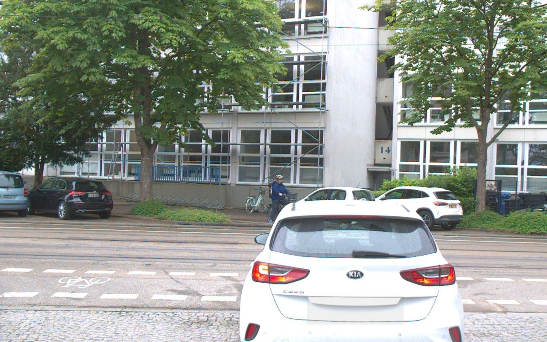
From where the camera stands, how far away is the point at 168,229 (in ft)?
61.8

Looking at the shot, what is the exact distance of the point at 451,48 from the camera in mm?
22287

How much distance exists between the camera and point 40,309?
7588mm

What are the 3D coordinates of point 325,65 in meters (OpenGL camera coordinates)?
(2.69, 5.20, -30.32)

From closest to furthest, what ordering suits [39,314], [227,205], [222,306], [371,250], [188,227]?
[371,250] < [39,314] < [222,306] < [188,227] < [227,205]

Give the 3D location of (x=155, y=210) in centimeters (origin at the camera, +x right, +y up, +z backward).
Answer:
(-455, -147, -2298)

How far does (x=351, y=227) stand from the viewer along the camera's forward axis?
446 cm

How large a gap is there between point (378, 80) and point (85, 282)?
30133 millimetres

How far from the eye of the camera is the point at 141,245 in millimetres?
13632

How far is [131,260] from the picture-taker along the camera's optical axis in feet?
37.6

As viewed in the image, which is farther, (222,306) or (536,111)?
(536,111)

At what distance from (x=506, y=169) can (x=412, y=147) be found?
6.32m

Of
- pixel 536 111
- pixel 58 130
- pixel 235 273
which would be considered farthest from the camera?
pixel 536 111

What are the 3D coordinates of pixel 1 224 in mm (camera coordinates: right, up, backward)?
(-8549, -1617, -18982)

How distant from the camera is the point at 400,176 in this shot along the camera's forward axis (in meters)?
35.9

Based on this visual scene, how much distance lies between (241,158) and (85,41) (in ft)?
45.7

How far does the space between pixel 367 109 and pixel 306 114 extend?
6405 millimetres

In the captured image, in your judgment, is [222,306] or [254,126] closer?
[222,306]

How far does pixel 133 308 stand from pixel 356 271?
4730 mm

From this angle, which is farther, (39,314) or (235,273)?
(235,273)

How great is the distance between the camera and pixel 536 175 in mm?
33568

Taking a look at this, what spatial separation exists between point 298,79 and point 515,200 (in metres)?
13.1

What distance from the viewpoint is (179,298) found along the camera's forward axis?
8464 millimetres
